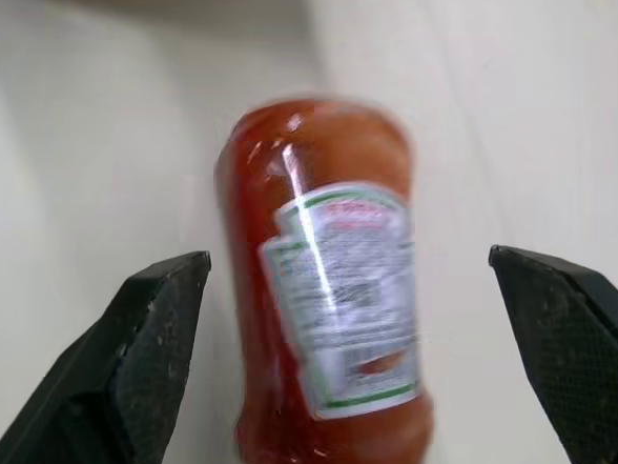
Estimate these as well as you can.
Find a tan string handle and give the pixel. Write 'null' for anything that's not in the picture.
null
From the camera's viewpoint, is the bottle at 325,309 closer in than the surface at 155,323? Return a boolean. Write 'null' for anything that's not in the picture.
False
